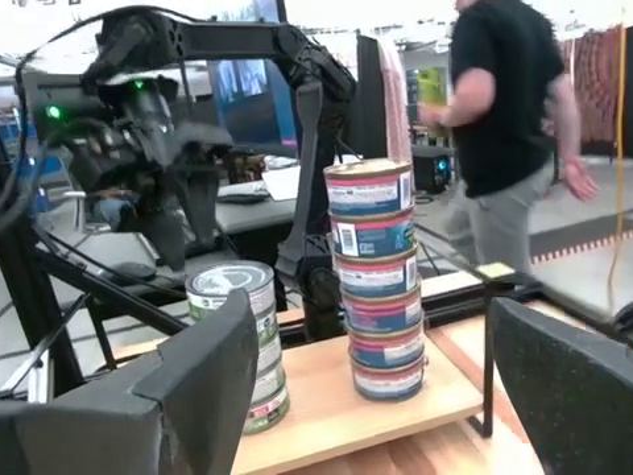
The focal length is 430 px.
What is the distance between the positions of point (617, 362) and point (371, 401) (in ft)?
1.379

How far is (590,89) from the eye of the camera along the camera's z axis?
18.593 ft

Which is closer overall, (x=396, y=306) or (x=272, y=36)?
(x=396, y=306)

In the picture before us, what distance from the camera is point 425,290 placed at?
77.7 cm

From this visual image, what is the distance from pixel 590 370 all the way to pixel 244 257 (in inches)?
32.89

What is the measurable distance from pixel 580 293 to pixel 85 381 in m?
2.769

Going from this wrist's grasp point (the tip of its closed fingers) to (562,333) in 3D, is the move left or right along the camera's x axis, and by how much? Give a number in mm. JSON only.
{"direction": "right", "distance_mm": 32}

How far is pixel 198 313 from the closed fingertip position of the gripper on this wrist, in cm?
31.8

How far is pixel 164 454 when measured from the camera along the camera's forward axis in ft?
0.212

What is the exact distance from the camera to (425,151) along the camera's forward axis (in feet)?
18.077

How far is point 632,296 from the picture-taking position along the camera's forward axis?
2417mm

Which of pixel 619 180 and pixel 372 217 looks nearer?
pixel 372 217

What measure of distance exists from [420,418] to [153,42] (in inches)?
18.77

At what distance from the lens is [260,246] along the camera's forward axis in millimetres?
884

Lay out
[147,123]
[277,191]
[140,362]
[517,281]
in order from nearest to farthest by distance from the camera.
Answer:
[140,362]
[147,123]
[517,281]
[277,191]

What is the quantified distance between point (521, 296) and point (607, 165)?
6.348 meters

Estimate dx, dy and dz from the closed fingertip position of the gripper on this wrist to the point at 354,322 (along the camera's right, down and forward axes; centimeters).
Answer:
(2.2, 6.6, 32.2)

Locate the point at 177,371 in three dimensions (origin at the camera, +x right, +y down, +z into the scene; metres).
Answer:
(-0.022, 0.021, 0.068)

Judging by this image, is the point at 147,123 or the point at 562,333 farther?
the point at 147,123

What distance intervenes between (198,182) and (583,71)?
6.880 m

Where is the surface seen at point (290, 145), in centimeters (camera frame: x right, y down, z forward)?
(-5.3, -19.3, 90.9)

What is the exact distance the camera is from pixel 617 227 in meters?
3.539

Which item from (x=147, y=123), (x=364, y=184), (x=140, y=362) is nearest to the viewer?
(x=140, y=362)

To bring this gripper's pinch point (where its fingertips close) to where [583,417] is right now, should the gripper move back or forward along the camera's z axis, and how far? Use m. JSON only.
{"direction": "back", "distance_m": 0.035}

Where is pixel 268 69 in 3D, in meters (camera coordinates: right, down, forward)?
(-0.103, -0.363, 0.933)

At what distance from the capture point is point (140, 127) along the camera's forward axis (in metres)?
0.451

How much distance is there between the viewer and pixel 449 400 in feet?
1.446
